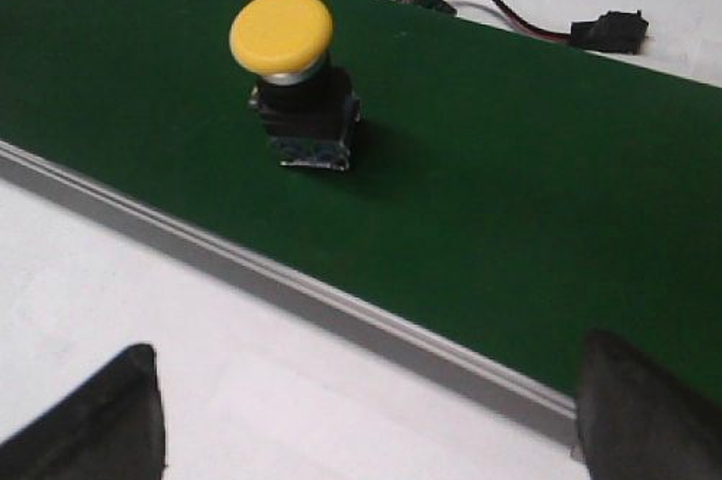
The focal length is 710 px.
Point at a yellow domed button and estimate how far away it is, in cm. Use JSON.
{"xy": [284, 30], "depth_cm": 24.1}
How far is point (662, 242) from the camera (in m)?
0.270
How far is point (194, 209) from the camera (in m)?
0.306
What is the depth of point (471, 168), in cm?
29.7
